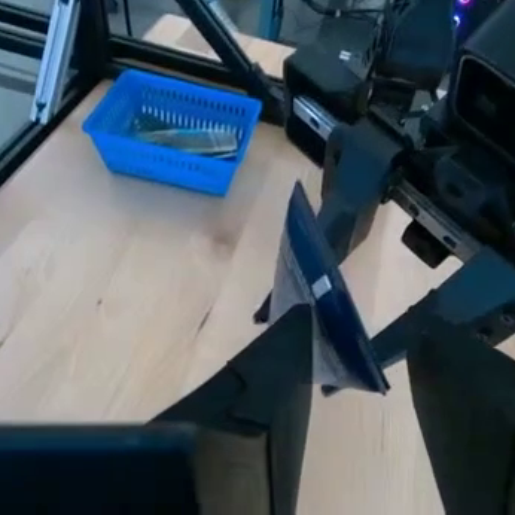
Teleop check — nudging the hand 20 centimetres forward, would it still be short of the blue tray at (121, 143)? yes
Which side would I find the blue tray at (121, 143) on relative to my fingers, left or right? To line up with the blue tray at (121, 143), the gripper must shift left.
